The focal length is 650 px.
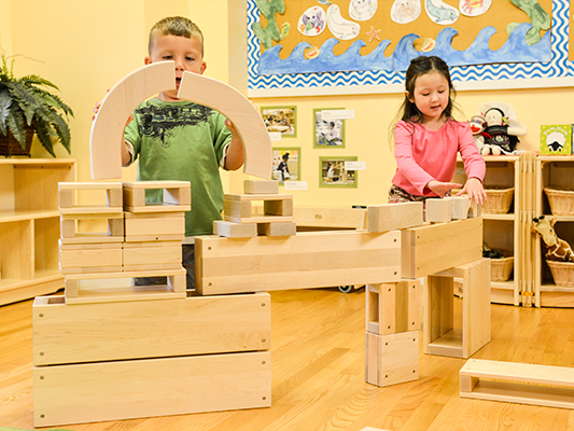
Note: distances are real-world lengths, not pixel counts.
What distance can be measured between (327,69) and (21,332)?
2615 millimetres

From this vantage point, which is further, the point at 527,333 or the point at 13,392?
the point at 527,333

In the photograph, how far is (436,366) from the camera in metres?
2.57

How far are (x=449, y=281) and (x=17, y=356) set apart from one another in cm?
190

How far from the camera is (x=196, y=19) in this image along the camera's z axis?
455 cm

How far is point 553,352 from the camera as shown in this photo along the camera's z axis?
2.74 m

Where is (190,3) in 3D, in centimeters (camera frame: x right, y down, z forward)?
(-67, -146, 453)

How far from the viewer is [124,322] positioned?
191 cm

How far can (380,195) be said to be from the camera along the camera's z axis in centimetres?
448

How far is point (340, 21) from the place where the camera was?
14.7 feet

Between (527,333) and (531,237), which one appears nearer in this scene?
(527,333)

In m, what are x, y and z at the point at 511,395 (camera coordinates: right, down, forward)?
(0.74, 0.59, 2.14)

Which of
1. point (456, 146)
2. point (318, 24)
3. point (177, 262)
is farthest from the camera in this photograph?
point (318, 24)

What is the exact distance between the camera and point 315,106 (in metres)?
4.62

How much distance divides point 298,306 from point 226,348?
1775 mm

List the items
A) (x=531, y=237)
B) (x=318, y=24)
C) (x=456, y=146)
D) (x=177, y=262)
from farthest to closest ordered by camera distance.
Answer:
1. (x=318, y=24)
2. (x=531, y=237)
3. (x=456, y=146)
4. (x=177, y=262)

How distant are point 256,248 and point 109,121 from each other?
58 cm

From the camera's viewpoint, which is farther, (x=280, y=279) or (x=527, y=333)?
(x=527, y=333)

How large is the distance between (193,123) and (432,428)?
125cm

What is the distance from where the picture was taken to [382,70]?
14.5 ft

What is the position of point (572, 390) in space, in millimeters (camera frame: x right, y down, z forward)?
(962, 590, 2189)

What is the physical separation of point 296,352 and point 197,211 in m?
0.85

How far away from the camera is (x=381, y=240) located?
2.21 metres
